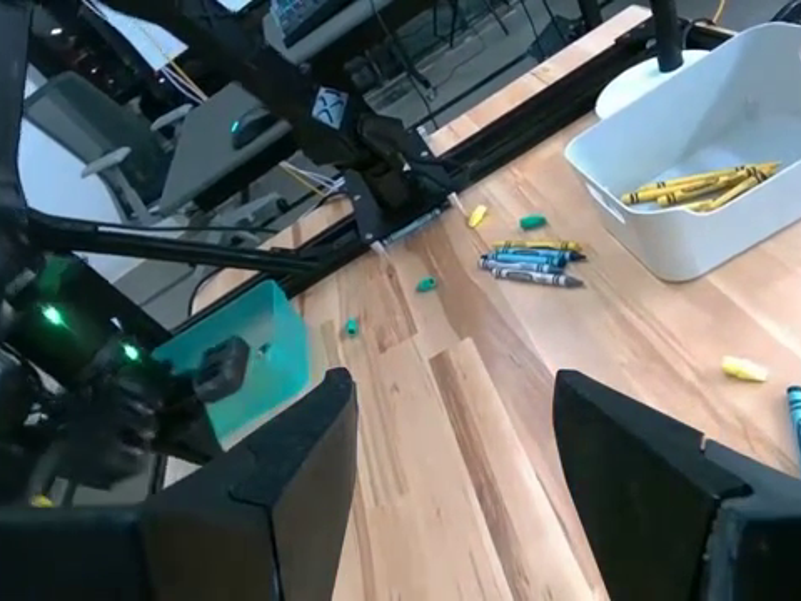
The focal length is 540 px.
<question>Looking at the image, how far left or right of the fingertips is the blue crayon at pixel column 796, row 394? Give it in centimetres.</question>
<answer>Right 21.2 cm.</answer>
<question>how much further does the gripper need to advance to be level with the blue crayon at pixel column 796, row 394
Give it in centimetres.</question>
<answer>Around 17.7 cm.</answer>
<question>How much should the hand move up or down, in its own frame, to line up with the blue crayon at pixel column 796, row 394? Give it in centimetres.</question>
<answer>Down 10.5 cm.</answer>
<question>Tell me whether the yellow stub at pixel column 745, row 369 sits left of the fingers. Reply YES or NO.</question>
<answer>NO.</answer>
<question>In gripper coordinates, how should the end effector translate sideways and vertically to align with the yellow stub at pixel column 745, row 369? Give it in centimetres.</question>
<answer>Right 19.7 cm, then down 10.3 cm.</answer>
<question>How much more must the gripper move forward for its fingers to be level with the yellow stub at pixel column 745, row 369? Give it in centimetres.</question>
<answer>Around 20.4 cm.</answer>
